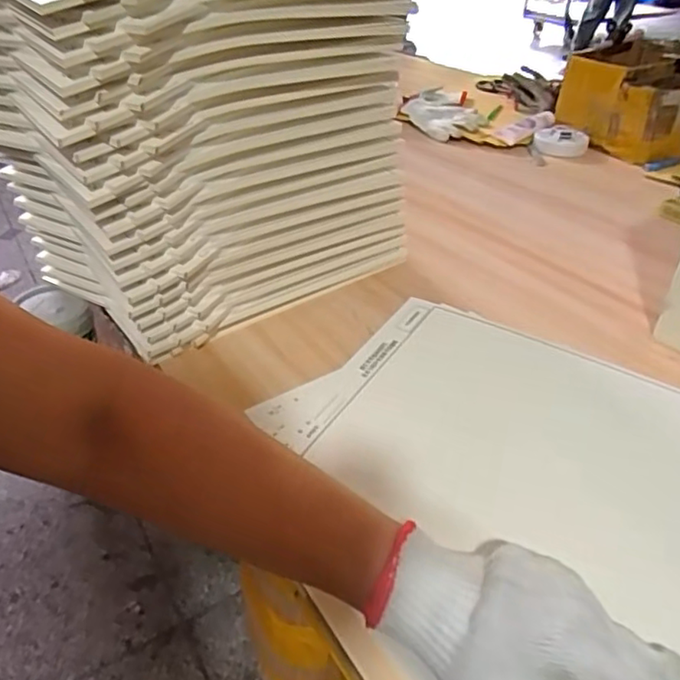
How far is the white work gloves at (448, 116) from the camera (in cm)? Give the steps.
Endpoints: (400, 116), (483, 116)
Actual span ≈ 18.7 cm
Apparent span = 483 − 400 = 83 px
Focal length ≈ 610 px
Depth = focal length × actual span / apparent span = 610 × 18.7 / 83 = 137.4 cm
